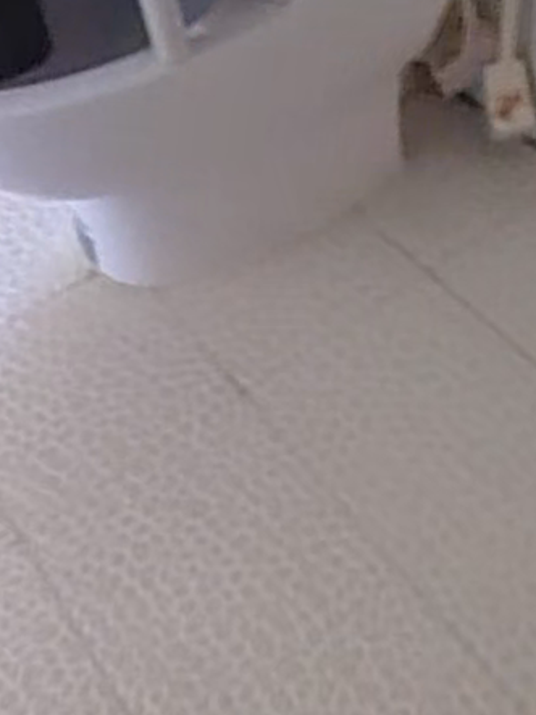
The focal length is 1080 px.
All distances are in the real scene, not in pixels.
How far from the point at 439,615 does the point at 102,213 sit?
27.39 inches

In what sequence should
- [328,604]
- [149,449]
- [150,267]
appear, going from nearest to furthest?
1. [328,604]
2. [149,449]
3. [150,267]

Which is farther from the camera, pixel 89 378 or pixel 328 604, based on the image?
pixel 89 378

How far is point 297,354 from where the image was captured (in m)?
1.424

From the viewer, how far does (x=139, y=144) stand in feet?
4.683

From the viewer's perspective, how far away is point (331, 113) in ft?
4.363

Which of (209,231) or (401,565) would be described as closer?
(401,565)

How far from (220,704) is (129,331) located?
0.502m

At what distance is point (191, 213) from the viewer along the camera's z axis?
58.28 inches

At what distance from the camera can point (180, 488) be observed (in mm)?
1323

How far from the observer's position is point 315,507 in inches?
50.57

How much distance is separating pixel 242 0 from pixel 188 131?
0.792 ft

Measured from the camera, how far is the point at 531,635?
3.803 ft

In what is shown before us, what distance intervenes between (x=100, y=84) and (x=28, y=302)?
0.450 meters

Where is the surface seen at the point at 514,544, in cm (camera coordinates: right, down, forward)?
(27.1, 20.1, 122.1)

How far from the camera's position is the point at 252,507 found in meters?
1.296

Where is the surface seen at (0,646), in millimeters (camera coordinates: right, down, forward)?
(-280, 297, 1240)

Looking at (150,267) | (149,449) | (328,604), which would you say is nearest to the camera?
(328,604)

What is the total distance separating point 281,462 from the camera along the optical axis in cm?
133.4

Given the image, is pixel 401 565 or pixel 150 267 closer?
pixel 401 565

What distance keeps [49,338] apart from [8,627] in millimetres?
389

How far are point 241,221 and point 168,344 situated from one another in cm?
19.2

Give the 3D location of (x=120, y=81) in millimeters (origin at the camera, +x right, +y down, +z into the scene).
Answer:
(-163, -302, 1168)
